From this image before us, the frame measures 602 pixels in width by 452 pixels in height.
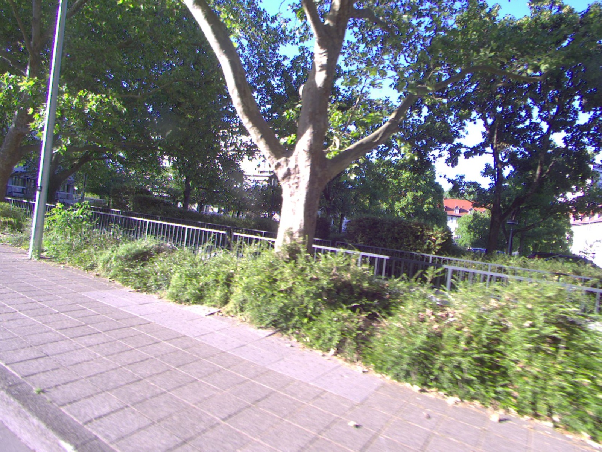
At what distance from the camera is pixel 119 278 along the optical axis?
21.2 feet

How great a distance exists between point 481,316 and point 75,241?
7.86 metres

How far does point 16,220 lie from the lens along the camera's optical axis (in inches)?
450

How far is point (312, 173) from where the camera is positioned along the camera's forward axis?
5443mm

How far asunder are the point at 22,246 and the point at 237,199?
31.1 feet

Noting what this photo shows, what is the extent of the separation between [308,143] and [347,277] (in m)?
1.94

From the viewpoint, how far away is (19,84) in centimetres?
948

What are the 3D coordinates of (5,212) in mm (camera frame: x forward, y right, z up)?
(11645, -8714, 381)

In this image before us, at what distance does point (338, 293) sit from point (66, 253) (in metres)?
5.94

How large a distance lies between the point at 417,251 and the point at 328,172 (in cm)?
781

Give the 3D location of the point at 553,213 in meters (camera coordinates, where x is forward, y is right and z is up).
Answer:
(23.63, 16.77, 0.86)

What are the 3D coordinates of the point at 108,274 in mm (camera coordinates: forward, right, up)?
(6776, -3384, -822)

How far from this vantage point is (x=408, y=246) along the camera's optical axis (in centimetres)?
1093

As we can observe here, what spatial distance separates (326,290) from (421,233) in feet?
22.5

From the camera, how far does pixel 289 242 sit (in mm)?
5428

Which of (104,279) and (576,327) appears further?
(104,279)

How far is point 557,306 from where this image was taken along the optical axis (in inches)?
138

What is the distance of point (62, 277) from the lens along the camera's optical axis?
252 inches

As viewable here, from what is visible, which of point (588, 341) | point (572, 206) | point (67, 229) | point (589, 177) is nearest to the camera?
point (588, 341)

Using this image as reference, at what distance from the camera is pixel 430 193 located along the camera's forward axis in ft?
165

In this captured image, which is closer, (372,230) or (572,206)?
(372,230)

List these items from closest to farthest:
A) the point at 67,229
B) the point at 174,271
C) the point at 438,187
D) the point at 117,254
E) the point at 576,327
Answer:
the point at 576,327 < the point at 174,271 < the point at 117,254 < the point at 67,229 < the point at 438,187
